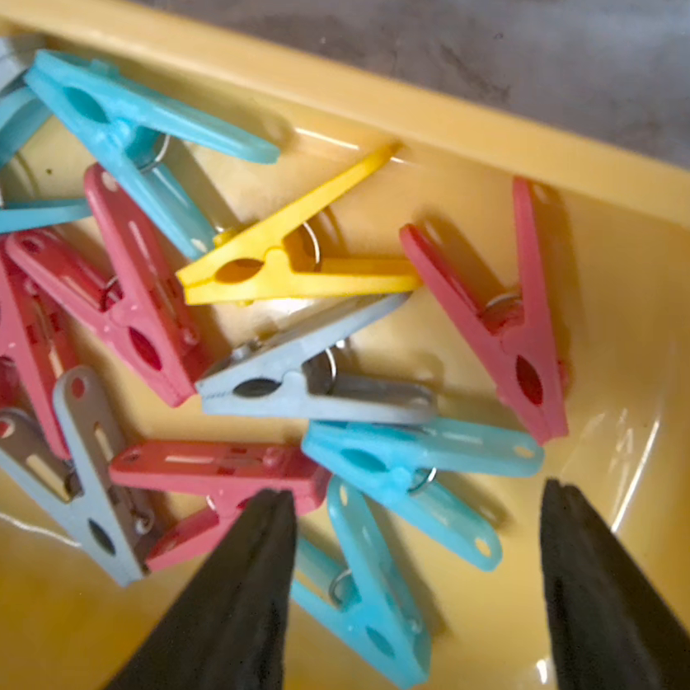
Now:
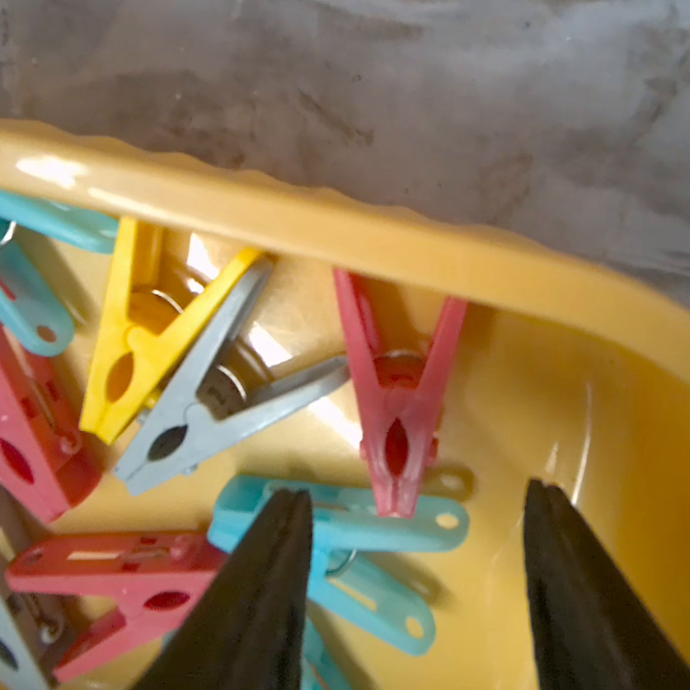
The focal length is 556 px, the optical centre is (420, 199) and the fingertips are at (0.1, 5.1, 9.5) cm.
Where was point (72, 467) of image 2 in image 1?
[191, 357]
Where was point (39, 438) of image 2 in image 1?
[165, 328]
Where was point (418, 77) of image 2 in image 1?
[558, 40]
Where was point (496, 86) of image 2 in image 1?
[634, 54]
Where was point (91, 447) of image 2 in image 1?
[207, 341]
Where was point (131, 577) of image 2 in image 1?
[227, 480]
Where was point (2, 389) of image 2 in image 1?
[132, 280]
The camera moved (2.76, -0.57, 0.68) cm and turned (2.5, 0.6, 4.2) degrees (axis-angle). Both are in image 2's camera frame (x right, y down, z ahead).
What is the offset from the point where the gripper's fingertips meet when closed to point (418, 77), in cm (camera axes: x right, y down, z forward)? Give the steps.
Match in image 1: (558, 40)
Lens distortion: small
Without the rotation = (558, 40) rotated by (-2.5, -0.6, -4.2) degrees = (539, 57)
Disparity in x = 539 - 418 = 121 px
Pixels from centre = 539 - 420 = 119 px
Depth = (focal length · move right - pixels from centre · move ahead) / disparity = (556 · 2.76 - 119 · 0.68) / 121 = (1534.56 - 80.92) / 121 = 1453.64 / 121 = 12.0 cm
Right of the camera = (x - centre x) · depth / focal length = (418 - 420) · 12.0 / 556 = 0.0 cm
Down from the camera = (y - centre y) · depth / focal length = (77 - 199) · 12.0 / 556 = -2.6 cm
From the fingertips = (right, down, depth) - fingertips = (0.0, -2.6, 12.0) - (0.1, 5.1, 9.5) = (-0.1, -7.7, 2.5) cm
Between the fingers? no
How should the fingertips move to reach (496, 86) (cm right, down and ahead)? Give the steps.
Match in image 1: (634, 54)
Lens distortion: small
Without the rotation = (634, 54) rotated by (-2.5, -0.6, -4.2) degrees = (615, 65)
Disparity in x = 615 - 496 = 119 px
Pixels from centre = 615 - 420 = 195 px
Depth = (focal length · move right - pixels from centre · move ahead) / disparity = (556 · 2.76 - 195 · 0.68) / 119 = (1534.56 - 132.6) / 119 = 1401.96 / 119 = 11.8 cm
Right of the camera ≈ 1.6 cm
Down from the camera ≈ -2.2 cm
From the fingertips = (right, down, depth) - fingertips = (1.6, -2.2, 11.8) - (0.1, 5.1, 9.5) = (1.5, -7.3, 2.3) cm
Between the fingers? no
